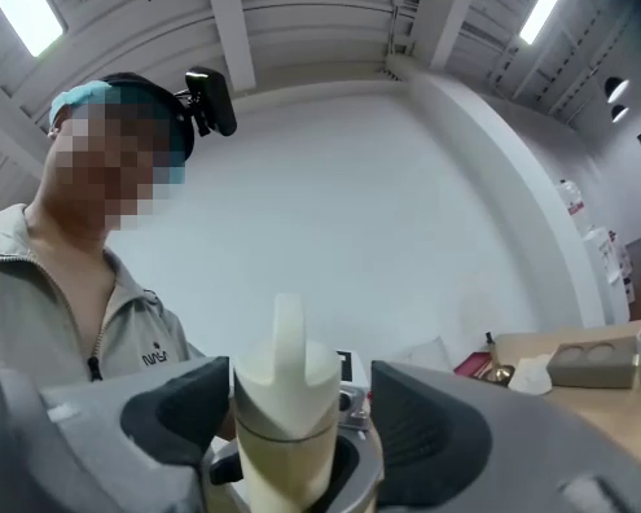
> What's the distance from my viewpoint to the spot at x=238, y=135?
about 1.062 metres
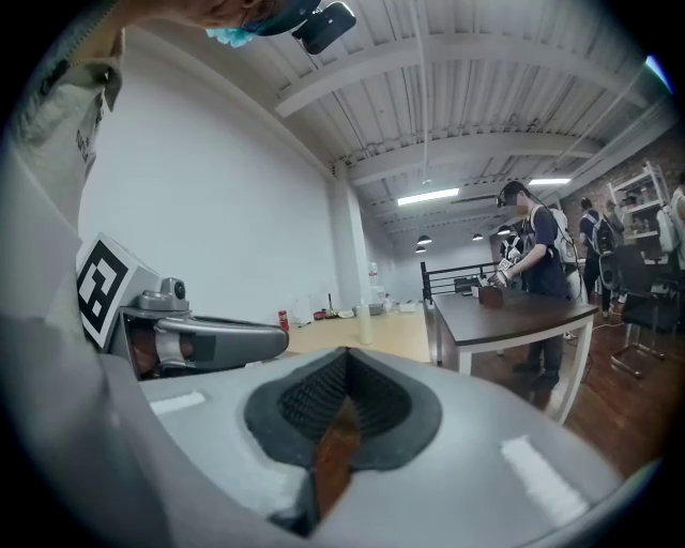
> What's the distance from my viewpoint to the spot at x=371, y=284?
about 2.859 metres
